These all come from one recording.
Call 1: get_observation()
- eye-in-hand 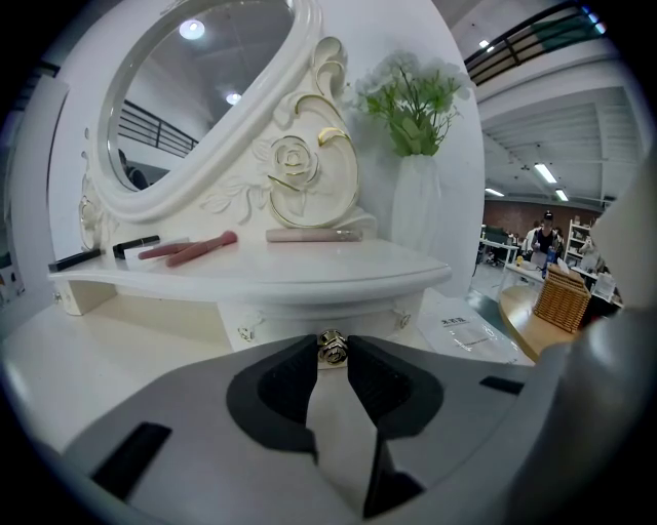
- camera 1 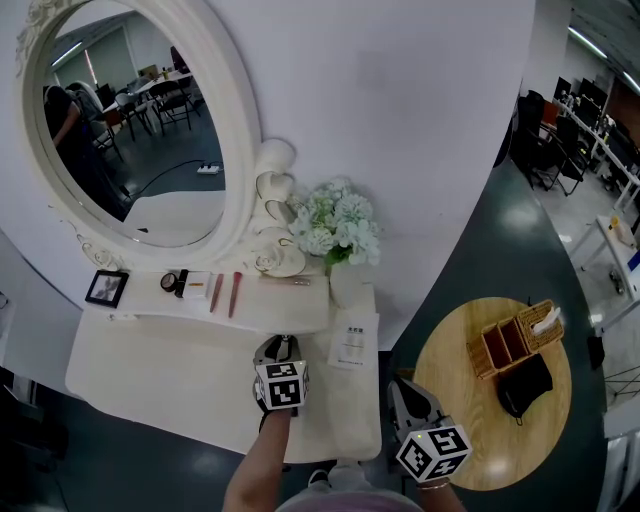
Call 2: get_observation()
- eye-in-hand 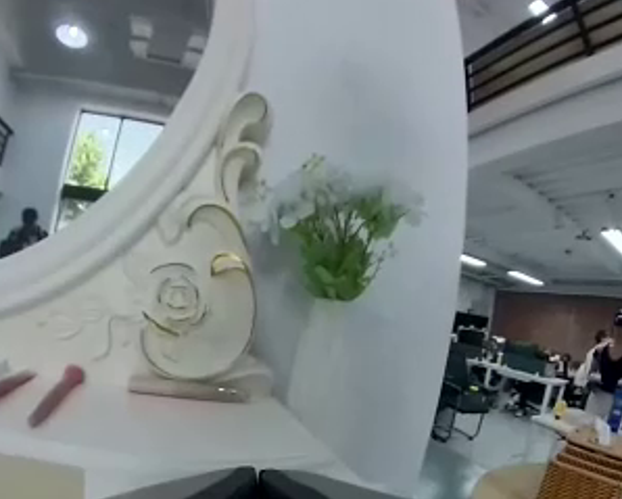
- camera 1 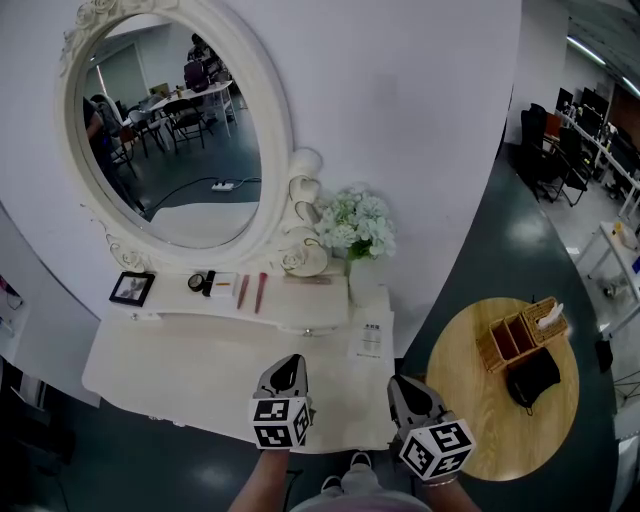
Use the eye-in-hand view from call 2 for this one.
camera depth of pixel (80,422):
164 millimetres
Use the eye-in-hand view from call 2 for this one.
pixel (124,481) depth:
136 millimetres
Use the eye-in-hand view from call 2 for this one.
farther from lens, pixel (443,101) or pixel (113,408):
pixel (443,101)
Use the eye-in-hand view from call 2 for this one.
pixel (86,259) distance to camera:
242 millimetres
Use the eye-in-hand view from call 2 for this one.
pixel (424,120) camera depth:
510 millimetres
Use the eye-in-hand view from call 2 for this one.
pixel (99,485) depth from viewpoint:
131 millimetres
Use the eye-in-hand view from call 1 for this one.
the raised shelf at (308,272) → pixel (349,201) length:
131 millimetres
